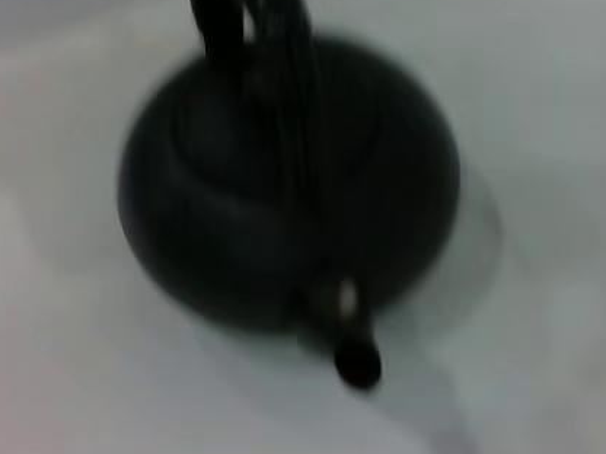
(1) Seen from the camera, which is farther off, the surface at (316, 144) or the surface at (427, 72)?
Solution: surface at (427, 72)
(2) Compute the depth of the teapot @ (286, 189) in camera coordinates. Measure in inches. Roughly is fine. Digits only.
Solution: 11
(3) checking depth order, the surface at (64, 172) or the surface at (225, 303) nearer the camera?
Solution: surface at (225, 303)
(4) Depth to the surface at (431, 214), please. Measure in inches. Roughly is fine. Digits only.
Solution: 12
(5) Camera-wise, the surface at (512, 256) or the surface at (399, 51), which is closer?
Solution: surface at (512, 256)
